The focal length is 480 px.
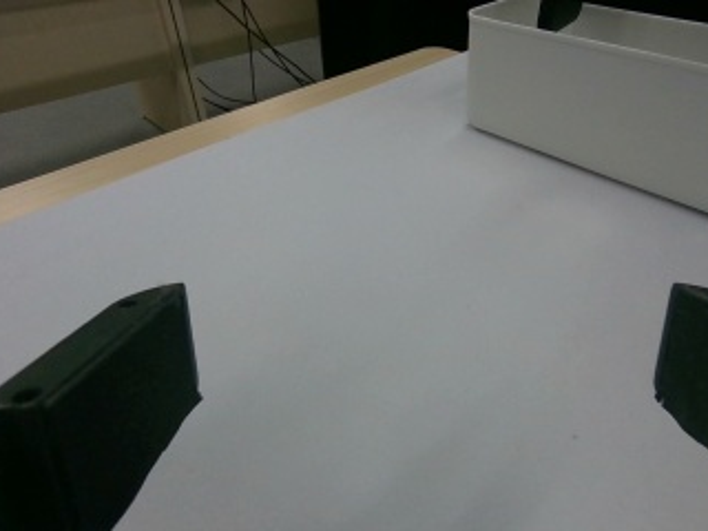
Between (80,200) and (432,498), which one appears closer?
(432,498)

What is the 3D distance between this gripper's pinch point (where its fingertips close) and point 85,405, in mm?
72

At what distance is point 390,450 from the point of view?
202 millimetres

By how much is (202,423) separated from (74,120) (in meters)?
2.285

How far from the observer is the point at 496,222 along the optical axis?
324 mm

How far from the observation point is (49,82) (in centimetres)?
142.2

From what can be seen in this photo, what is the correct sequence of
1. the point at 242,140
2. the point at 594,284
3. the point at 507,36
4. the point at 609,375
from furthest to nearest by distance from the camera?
the point at 242,140 → the point at 507,36 → the point at 594,284 → the point at 609,375

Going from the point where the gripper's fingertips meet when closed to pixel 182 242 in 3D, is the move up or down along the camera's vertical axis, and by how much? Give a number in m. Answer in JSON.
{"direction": "up", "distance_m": 0.023}

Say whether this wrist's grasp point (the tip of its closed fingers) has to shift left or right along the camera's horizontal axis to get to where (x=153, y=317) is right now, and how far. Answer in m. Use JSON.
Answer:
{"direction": "left", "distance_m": 0.049}

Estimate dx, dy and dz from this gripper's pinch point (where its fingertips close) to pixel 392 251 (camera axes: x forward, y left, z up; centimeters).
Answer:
(19.1, -0.7, 1.7)

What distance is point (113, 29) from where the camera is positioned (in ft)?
4.768

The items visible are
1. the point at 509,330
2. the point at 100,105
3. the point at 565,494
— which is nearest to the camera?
the point at 565,494

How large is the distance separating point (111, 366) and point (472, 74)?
15.37 inches

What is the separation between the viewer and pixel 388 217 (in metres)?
0.333

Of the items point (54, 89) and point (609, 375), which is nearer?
point (609, 375)

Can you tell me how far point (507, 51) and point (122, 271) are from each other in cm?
31.2

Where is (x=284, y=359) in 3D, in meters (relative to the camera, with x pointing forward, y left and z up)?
(0.241, 0.034, -0.047)

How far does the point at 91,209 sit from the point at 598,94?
0.367m

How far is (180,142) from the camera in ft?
1.550

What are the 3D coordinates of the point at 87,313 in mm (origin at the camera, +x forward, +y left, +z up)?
(270, 144, -26)

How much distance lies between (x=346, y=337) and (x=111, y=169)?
0.302 m

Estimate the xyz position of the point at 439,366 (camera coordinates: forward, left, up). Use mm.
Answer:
(234, -42, -50)

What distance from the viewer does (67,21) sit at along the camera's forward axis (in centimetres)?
137.2

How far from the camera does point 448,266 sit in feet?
0.954

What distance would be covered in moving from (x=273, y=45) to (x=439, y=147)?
4.910 feet

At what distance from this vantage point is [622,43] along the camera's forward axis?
38.9 cm

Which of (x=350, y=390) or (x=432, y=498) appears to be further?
(x=350, y=390)
